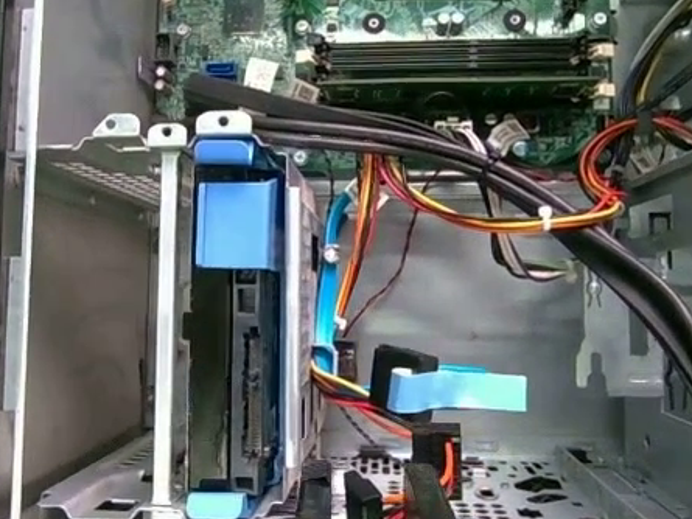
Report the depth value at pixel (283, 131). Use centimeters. Approx. 25.6 cm.
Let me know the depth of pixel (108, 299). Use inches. Approx. 11.3 in.
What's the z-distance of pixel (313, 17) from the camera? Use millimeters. Approx. 330 mm.
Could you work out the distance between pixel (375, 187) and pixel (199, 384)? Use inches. Approx. 4.8 in.
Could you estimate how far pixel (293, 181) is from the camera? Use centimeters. Approx. 20.3 cm.
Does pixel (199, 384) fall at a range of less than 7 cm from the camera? No.
